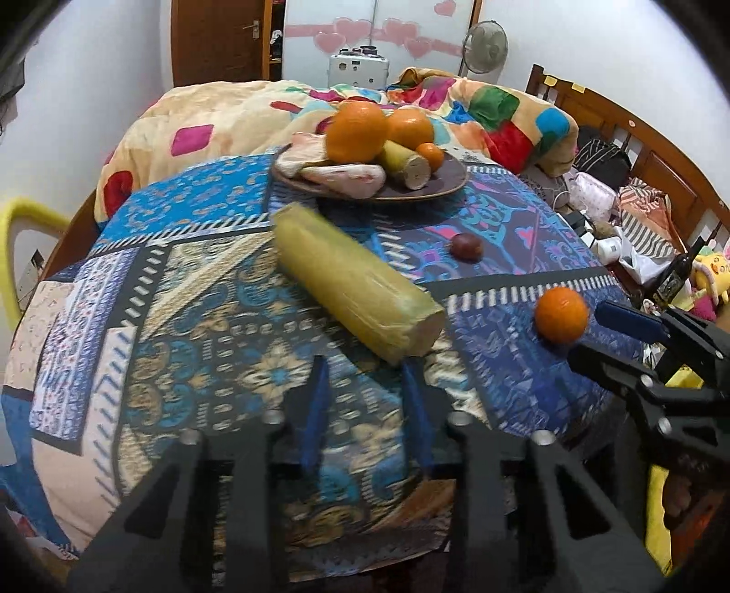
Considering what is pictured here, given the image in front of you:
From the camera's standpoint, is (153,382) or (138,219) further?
(138,219)

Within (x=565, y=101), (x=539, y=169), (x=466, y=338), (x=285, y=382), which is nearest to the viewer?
(x=285, y=382)

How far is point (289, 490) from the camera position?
86mm

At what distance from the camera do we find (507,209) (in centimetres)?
25.7

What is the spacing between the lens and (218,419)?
0.10 m

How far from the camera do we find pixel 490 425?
0.357 feet

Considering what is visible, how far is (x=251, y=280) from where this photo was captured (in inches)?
6.36

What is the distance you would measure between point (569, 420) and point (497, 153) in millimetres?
629

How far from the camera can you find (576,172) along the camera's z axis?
78.9 centimetres

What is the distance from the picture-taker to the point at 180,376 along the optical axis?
0.372ft

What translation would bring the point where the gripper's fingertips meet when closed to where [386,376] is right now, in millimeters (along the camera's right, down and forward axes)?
(10, 3, -4)

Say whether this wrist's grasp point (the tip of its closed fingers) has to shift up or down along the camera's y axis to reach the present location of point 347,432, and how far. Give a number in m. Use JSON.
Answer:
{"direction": "down", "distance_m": 0.022}

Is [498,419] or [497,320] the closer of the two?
[498,419]

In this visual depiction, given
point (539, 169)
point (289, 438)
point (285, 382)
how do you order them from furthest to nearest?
point (539, 169) > point (285, 382) > point (289, 438)

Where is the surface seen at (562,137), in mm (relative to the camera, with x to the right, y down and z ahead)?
(494, -395, 492)

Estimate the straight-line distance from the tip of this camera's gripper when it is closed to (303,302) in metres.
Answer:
0.05

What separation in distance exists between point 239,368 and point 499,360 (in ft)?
0.43

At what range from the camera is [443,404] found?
3.48 inches

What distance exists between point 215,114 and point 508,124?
0.70 m

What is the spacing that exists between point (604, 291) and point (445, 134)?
0.51 m

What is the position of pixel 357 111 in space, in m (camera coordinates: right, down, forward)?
(-0.008, -0.152, 0.198)

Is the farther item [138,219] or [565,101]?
[565,101]

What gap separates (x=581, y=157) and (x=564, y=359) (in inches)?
45.51

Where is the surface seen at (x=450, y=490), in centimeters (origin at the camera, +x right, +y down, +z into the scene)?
(3.6, 8.3, 9.3)

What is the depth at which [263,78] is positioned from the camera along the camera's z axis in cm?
137.7

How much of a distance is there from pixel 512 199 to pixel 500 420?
9.96 inches

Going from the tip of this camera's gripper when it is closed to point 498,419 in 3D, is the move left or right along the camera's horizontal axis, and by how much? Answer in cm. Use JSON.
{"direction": "right", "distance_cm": 6.2}
